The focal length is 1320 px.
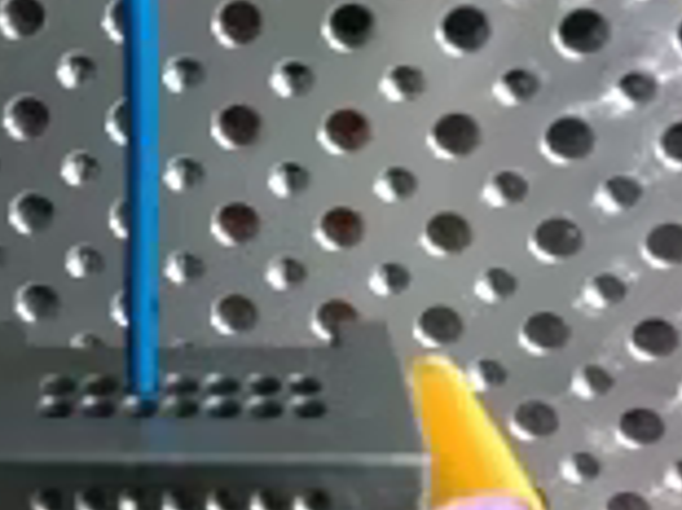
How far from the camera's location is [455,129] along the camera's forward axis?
0.831 ft

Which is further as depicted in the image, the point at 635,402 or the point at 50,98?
the point at 635,402

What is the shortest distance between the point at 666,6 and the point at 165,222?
9.9 centimetres

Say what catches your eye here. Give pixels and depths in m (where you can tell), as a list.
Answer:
- perforated table (653, 85): 0.246 m
- connector (182, 411)

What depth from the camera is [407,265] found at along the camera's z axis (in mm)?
261

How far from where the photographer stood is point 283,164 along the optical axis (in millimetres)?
252

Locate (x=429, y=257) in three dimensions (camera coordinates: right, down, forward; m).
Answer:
(0.017, 0.000, 0.260)

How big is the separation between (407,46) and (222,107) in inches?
1.40

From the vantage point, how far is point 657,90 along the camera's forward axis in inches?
9.66

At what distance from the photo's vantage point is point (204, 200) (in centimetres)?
25.4

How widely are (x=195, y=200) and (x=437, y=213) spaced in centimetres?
4.6

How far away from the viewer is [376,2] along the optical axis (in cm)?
23.8

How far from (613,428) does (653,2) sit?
87 mm

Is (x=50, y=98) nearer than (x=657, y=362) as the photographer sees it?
Yes

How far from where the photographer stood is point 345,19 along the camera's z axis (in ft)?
0.81

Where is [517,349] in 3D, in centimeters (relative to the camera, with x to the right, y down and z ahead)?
(3.4, 1.8, 26.9)

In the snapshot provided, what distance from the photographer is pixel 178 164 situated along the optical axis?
0.838 feet
